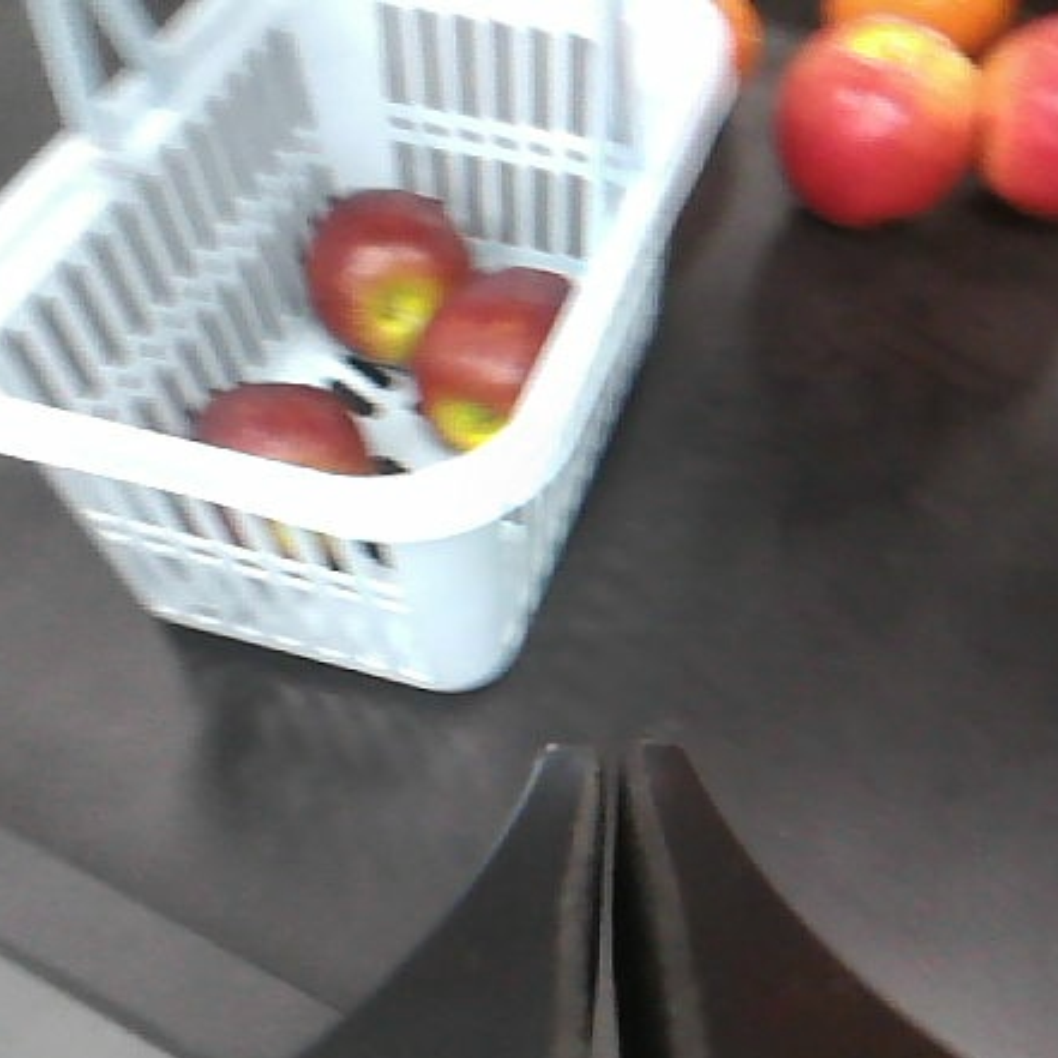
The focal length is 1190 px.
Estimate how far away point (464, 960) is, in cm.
7.9
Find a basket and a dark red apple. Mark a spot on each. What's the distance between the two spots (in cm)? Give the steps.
Basket: at (123, 281), depth ≈ 42.4 cm
Dark red apple: at (481, 346), depth ≈ 45.6 cm
Offset in the image plane ≈ 12.4 cm
Depth offset = 45.6 - 42.4 = 3.2 cm
Total distance = √(offset in the image plane² + depth offset²) = √(12.4² + 3.2²) = 12.8 cm
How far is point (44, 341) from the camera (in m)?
0.388
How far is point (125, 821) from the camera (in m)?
0.411
